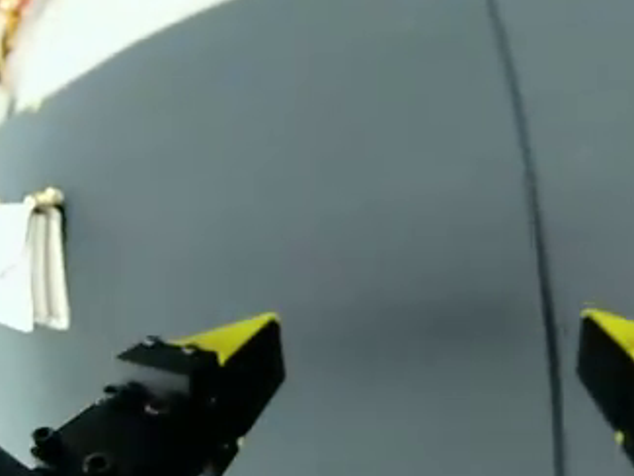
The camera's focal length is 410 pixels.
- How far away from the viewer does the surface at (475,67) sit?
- Estimated at 24.7 centimeters.
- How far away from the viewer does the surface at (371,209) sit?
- Estimated at 27.1 centimeters.
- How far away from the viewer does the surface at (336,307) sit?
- Estimated at 27.7 centimeters.
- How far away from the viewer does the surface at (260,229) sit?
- Estimated at 30.7 centimeters.
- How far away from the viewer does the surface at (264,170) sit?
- Estimated at 30.9 centimeters.
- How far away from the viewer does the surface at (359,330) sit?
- Estimated at 26.9 centimeters.
